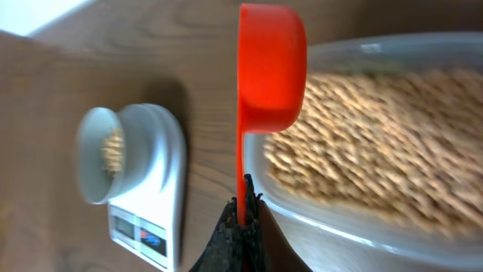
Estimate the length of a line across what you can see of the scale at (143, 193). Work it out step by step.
True span ≈ 22.0 cm
Edges: (132, 105), (132, 251)
Span in the image = 251 − 105 = 146 px
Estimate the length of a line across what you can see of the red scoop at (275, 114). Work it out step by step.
True span ≈ 2.6 cm
Edges: (237, 114), (297, 115)
Span in the image = √((297 − 237)² + (115 − 114)²) = 60 px
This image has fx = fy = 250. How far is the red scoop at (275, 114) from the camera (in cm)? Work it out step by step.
Depth = focal length × true span / span in the image = 250 × 2.6 / 60 = 10.8 cm
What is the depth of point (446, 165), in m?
0.14
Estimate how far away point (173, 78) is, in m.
0.36
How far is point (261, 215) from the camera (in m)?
0.07
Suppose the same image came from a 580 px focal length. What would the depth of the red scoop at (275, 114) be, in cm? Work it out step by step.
Depth = focal length × true span / span in the image = 580 × 2.6 / 60 = 25.1 cm
